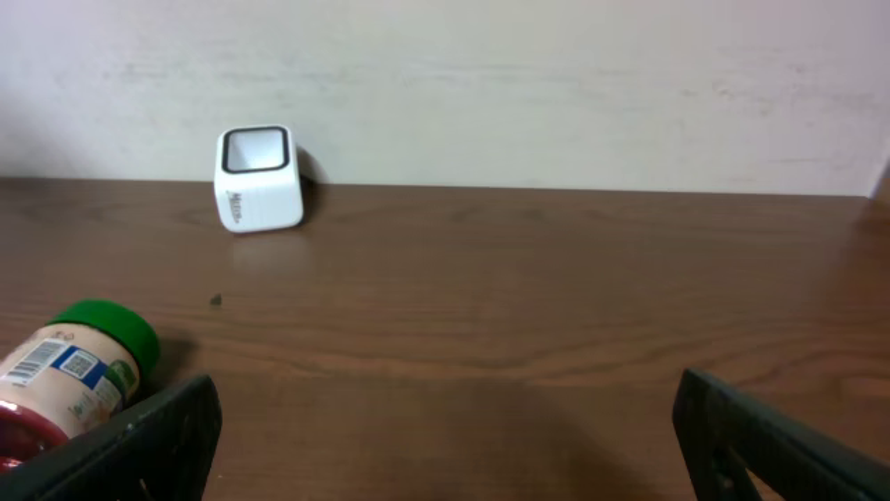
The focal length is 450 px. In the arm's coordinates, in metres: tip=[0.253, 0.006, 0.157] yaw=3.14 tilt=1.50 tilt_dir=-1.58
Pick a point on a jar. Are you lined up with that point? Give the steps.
Jar: at (75, 370)
Going straight down, the gripper lands: below the image
Gap right in the image: about -0.202 m
Gap up in the image: about 0.116 m
Image right, in the arm's axes = (cos(yaw), sin(yaw)) = (cos(3.14), sin(3.14)) = (-1.000, 0.002)
Image up, in the arm's axes = (-sin(yaw), cos(yaw)) = (-0.002, -1.000)
Move = gap right * image right + gap up * image up = -0.202 * (-1.000, 0.002) + 0.116 * (-0.002, -1.000) = (0.202, -0.116) m
Target = tip + move = (0.253, 0.006) + (0.202, -0.116) = (0.455, -0.110) m
Distance to move = sqrt(0.202^2 + (-0.116)^2) = 0.233 m
Lined up (within 0.02 m)? 0.233 >= 0.02, so no
